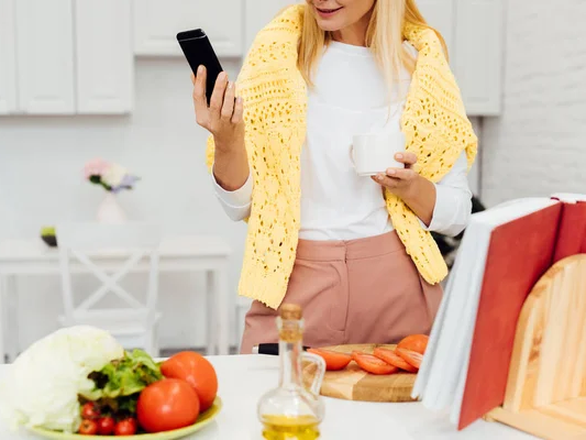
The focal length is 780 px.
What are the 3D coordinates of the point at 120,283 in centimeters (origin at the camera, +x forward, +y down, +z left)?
(388, 32, 86)

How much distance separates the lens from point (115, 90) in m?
3.46

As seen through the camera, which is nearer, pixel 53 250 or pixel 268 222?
pixel 268 222

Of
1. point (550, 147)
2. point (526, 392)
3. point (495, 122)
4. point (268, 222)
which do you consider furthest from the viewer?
point (495, 122)

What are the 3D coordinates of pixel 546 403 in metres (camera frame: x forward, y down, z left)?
(1.03, 0.24, -0.34)

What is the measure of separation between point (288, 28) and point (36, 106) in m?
2.17

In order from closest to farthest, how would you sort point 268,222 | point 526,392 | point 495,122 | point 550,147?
point 526,392 → point 268,222 → point 550,147 → point 495,122

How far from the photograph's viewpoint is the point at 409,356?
1.15 metres

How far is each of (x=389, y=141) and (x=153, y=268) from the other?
1.91 metres

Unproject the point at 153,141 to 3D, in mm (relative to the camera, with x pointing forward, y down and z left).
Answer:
(3811, -387, 687)

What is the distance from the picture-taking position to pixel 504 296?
925 millimetres

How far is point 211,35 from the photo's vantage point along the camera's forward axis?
3.51m

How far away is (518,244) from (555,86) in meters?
2.41

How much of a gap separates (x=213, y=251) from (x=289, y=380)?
8.07 ft

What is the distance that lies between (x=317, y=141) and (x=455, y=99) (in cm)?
31

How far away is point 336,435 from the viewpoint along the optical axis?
974 millimetres

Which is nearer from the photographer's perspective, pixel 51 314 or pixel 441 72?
pixel 441 72

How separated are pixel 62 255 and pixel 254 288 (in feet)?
5.77

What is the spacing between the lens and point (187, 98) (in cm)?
383

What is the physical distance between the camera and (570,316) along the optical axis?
1.00m

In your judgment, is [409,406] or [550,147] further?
[550,147]

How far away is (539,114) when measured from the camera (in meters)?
3.32

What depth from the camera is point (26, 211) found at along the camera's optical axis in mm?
3735
